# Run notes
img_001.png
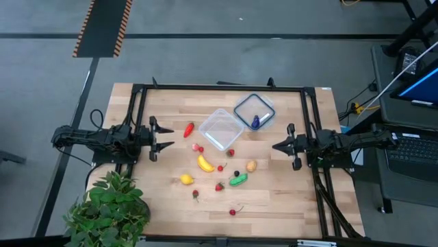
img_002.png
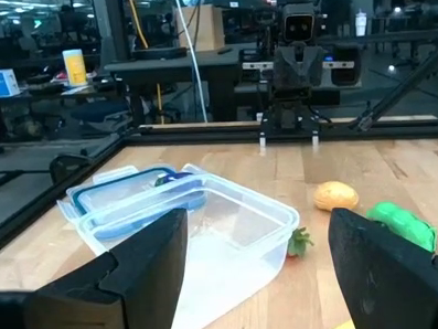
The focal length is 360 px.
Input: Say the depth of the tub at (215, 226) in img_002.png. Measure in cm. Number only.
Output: 44.7
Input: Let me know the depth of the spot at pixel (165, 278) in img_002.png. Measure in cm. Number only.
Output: 8.2
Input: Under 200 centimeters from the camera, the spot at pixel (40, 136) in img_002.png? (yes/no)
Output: No.
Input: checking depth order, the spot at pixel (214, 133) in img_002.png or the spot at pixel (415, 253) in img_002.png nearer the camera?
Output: spot at pixel (415, 253) in img_002.png
